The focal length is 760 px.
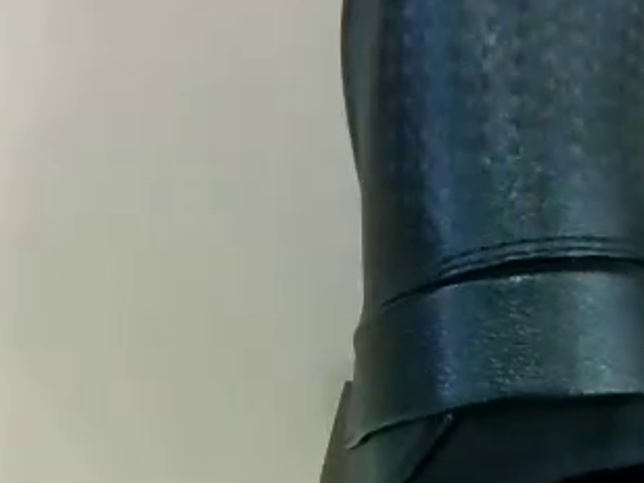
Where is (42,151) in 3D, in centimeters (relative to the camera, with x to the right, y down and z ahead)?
(-11.5, -3.9, 30.0)

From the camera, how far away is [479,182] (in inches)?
4.62

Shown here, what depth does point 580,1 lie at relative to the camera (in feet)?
0.389

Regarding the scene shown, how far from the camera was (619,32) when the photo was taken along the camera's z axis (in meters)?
0.119

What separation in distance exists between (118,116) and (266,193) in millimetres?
68

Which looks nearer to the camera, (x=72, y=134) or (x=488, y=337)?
(x=488, y=337)

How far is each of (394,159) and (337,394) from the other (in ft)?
0.581

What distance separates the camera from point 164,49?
0.287 meters

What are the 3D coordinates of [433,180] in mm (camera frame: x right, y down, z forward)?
(18, -10, 121)

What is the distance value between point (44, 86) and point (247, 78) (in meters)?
0.087

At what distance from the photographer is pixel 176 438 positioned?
303mm

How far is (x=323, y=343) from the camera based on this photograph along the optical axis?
0.288 m

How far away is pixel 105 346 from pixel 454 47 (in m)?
0.226

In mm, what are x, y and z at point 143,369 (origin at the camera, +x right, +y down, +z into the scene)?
(-73, 51, 302)

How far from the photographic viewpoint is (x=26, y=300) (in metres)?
0.308

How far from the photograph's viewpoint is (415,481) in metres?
0.116

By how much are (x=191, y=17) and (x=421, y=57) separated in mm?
181

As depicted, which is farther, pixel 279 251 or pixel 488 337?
pixel 279 251

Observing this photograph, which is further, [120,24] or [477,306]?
[120,24]

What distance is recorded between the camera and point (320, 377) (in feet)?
0.950

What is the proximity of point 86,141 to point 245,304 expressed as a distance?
0.303 feet
